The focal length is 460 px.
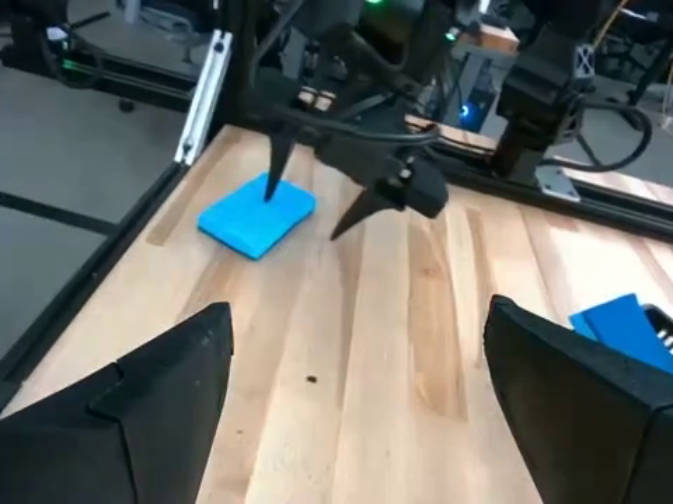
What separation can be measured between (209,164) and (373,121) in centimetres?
21.6

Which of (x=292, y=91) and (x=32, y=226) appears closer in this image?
(x=292, y=91)

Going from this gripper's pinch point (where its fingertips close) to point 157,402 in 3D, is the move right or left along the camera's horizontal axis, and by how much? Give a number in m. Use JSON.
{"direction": "left", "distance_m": 0.034}

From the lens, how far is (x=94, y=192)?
1635mm

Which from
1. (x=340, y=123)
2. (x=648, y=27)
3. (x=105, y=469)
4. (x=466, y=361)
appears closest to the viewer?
(x=105, y=469)

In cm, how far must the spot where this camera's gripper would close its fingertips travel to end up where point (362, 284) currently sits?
28.0

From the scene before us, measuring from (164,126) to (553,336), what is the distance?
2.278 meters

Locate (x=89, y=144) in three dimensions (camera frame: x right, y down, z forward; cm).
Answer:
(-103.0, -44.7, 185.7)

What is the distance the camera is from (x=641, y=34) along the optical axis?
146.02 inches

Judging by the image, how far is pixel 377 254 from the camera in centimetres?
42.7

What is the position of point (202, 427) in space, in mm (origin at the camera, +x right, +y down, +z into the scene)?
(-25, 33, 86)

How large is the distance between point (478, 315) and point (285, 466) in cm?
21.4

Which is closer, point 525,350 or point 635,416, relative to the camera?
point 635,416

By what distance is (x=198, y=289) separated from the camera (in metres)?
0.343

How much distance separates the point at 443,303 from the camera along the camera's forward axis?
39.7 cm

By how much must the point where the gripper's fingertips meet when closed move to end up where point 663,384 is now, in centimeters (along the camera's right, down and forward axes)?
(4.0, 0.1, -4.2)

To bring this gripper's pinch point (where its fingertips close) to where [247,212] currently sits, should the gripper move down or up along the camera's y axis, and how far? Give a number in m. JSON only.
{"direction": "up", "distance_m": 0.054}

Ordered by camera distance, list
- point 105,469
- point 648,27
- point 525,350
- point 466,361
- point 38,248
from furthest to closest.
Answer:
point 648,27 → point 38,248 → point 466,361 → point 525,350 → point 105,469

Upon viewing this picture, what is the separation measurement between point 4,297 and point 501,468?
1.383m

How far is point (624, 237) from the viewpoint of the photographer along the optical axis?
0.567 metres

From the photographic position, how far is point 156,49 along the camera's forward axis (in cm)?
208.8

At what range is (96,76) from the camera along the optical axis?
1.767 ft

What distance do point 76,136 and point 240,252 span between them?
1.874m

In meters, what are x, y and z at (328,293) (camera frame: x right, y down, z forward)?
(-0.007, 0.033, 0.372)

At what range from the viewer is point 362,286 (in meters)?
0.389

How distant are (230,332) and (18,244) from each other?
159.6 centimetres

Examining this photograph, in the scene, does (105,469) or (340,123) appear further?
(340,123)
